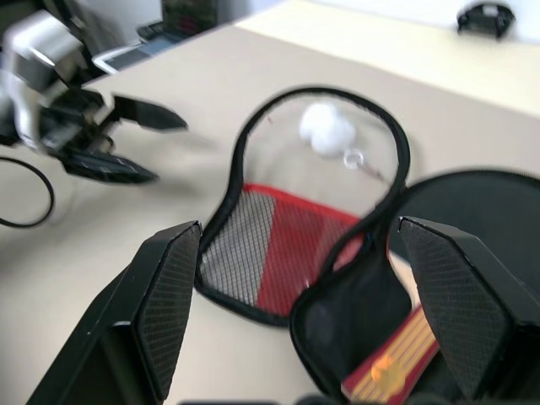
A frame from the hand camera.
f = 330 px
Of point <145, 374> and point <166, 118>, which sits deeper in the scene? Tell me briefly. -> I'd go with point <166, 118>.
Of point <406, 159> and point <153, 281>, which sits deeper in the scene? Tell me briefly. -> I'd go with point <406, 159>.
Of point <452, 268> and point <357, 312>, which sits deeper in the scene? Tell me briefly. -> I'd go with point <357, 312>.
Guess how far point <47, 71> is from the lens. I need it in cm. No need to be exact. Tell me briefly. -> Around 24 cm.
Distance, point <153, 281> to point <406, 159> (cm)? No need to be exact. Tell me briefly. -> Estimated: 32 cm.
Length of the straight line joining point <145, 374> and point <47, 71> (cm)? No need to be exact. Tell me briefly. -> My estimate is 26 cm.
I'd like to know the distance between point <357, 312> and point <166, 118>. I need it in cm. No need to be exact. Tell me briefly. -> approx 26 cm
